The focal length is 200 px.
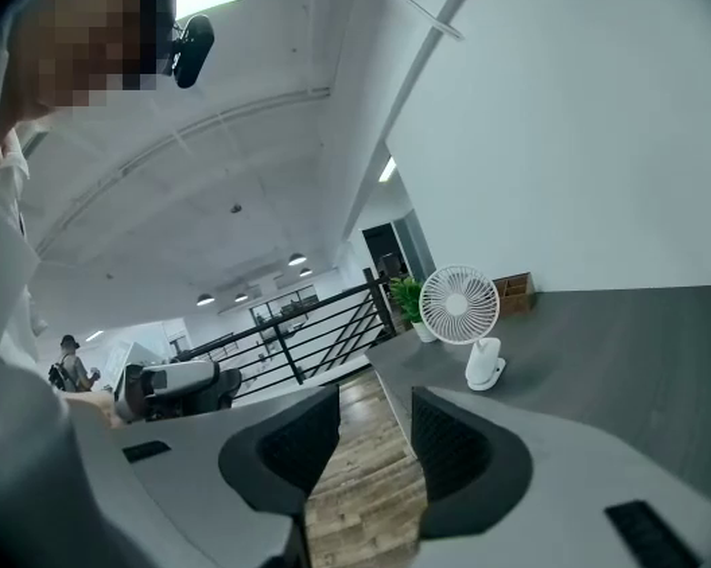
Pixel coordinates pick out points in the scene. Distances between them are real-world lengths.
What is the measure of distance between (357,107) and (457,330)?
2149 millimetres

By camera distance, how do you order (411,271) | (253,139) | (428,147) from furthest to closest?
1. (411,271)
2. (253,139)
3. (428,147)

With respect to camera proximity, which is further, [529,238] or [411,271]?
[411,271]

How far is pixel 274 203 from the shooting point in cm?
436.2

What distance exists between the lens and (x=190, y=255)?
14.351ft

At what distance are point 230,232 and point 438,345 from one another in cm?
528.1

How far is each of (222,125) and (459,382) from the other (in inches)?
122.79

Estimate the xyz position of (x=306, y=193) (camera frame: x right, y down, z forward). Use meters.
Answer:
(-1.156, -2.097, 4.455)

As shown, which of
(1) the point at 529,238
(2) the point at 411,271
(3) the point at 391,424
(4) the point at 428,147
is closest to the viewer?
(1) the point at 529,238

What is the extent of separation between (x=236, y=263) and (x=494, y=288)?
20.414ft

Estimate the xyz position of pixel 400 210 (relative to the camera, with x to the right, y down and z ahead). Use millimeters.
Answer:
(1110, -1847, 4840)

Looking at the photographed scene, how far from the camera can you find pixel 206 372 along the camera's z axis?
0.171 meters

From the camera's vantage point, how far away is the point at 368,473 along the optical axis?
36.94 inches

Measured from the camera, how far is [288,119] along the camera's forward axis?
7.714 feet

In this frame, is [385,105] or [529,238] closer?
[529,238]

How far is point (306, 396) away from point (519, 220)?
41.23 inches

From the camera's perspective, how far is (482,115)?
0.661 metres

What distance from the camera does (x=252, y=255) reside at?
5.336 metres

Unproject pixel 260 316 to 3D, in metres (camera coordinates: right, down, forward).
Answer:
(-2.579, 0.882, 5.254)

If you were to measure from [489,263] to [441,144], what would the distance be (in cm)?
74.9

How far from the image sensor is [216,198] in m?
3.265

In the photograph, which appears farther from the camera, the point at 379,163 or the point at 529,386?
the point at 379,163

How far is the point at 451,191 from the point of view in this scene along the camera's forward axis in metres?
1.077
